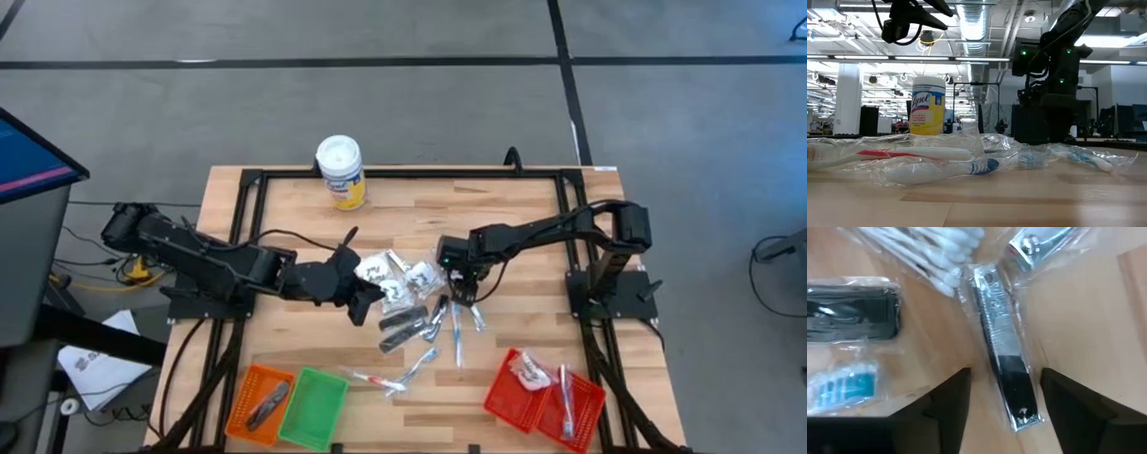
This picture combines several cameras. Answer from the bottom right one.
Distance of the wrapped nail clipper at pixel x=1003, y=362 from the gripper fingertips? Answer in cm.
1.5 centimetres
